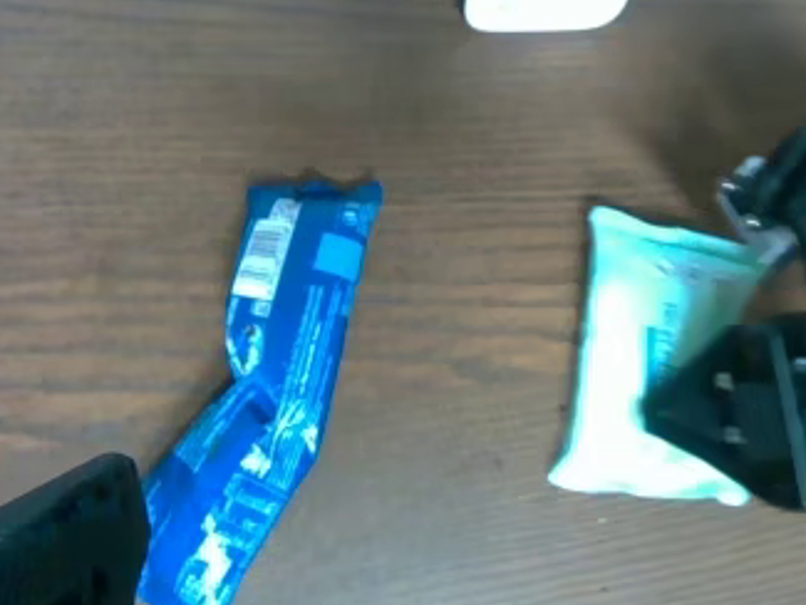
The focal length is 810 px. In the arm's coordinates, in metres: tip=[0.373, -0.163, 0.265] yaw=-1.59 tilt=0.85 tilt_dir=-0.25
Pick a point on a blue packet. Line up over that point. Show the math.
Blue packet: pixel (224, 484)
Spot straight below the gripper: (356, 518)
Gap right in the picture ≈ -0.052 m
Gap up in the picture ≈ 0.011 m
Picture right, in the arm's axes = (cos(yaw), sin(yaw)) = (cos(-1.59), sin(-1.59)) = (-0.019, -1.000)
Picture up, in the arm's axes = (-sin(yaw), cos(yaw)) = (1.000, -0.019)
Move = gap right · picture right + gap up · picture up = -0.052 · (-0.019, -1.000) + 0.011 · (1.000, -0.019) = (0.012, 0.052) m
Target = tip + move = (0.373, -0.163) + (0.012, 0.052) = (0.385, -0.111) m
Length of the move = √(0.012² + 0.052²) = 0.053 m
Lined up before moving (within 0.02 m)? 0.053 ≥ 0.02, so no
